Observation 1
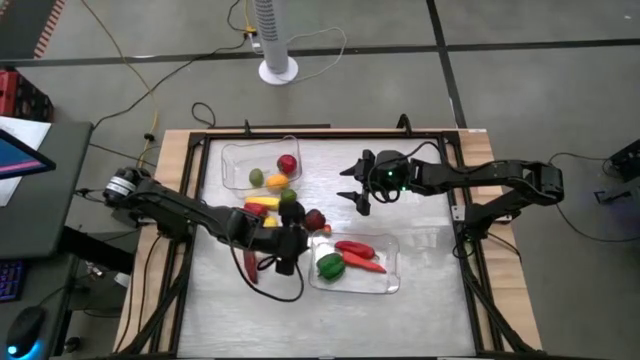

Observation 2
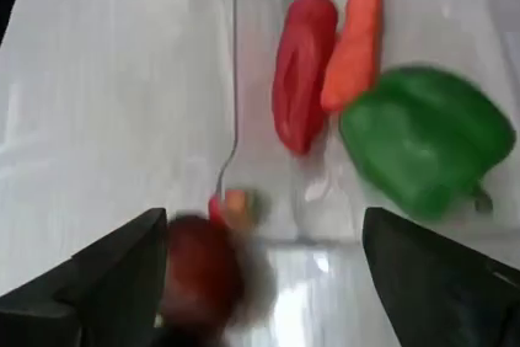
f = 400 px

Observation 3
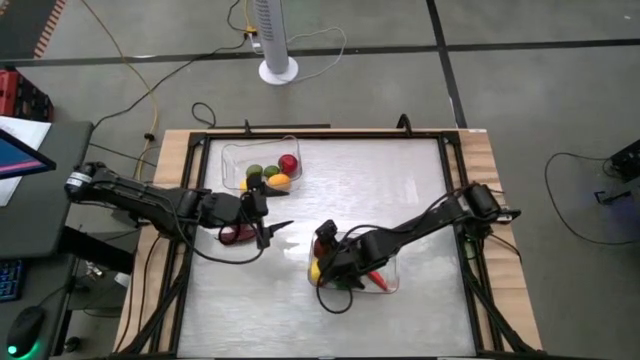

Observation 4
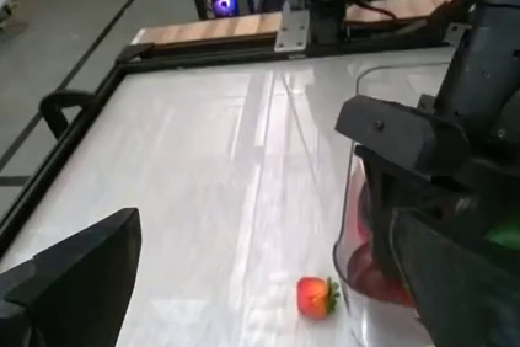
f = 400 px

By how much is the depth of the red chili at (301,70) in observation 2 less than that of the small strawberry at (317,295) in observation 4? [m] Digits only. 0.067
